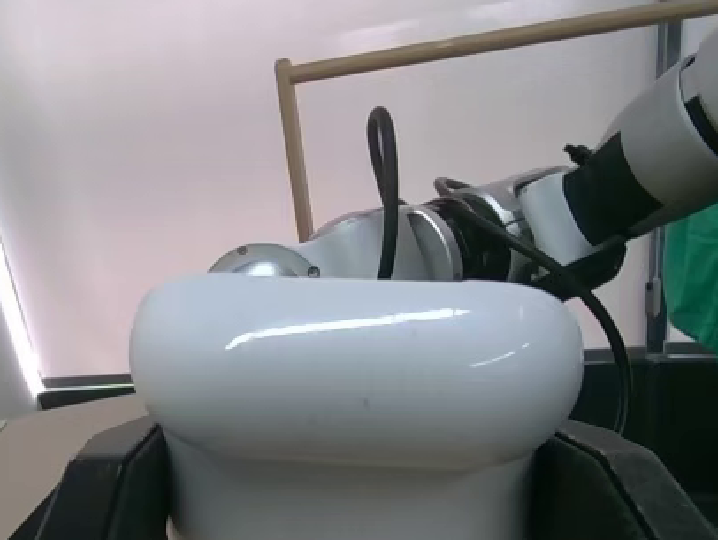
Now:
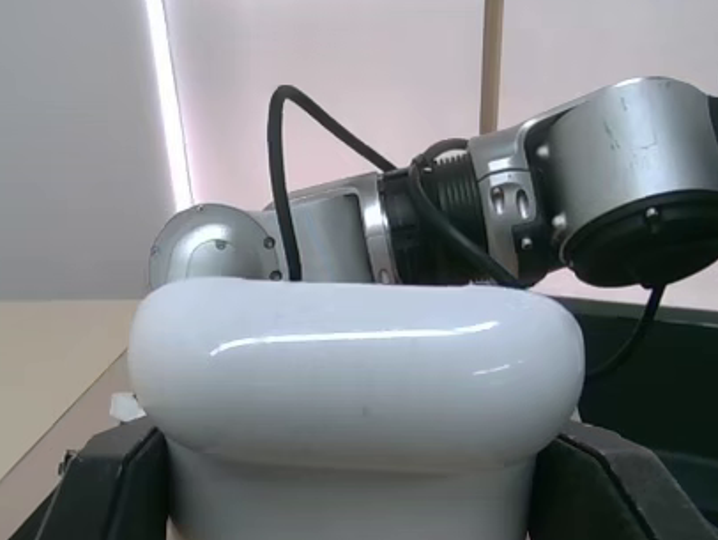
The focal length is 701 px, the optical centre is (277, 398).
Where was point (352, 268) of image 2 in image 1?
hidden
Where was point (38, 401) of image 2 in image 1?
out of view
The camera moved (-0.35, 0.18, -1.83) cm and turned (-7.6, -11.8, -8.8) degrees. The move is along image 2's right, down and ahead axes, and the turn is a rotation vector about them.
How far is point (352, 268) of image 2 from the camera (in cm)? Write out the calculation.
Match in image 1: hidden, so can't triangulate
Depth by eye ≈ 29.0 cm
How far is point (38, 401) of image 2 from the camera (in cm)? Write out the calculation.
Match in image 1: out of view, so can't triangulate
Depth by eye ≈ 58.5 cm
